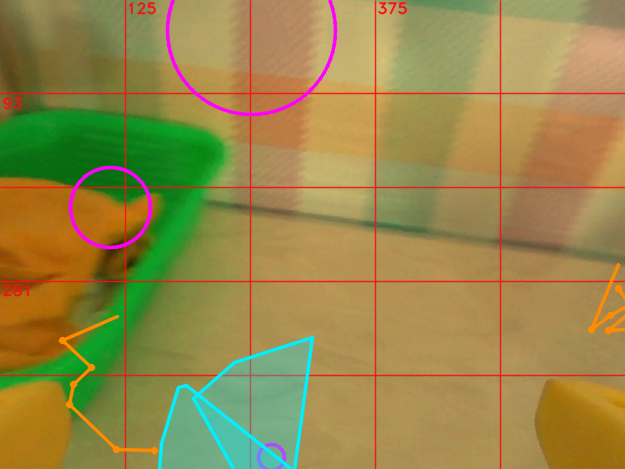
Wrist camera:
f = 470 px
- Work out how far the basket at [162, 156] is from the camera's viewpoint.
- approx. 54.8 cm
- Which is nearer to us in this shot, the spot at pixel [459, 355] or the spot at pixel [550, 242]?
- the spot at pixel [459, 355]
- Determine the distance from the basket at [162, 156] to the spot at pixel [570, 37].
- approx. 45.9 cm
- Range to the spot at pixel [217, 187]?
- approx. 61.3 cm
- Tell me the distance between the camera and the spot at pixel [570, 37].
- approx. 47.8 cm
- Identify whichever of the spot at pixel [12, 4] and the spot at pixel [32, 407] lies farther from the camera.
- the spot at pixel [12, 4]
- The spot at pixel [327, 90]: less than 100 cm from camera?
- yes
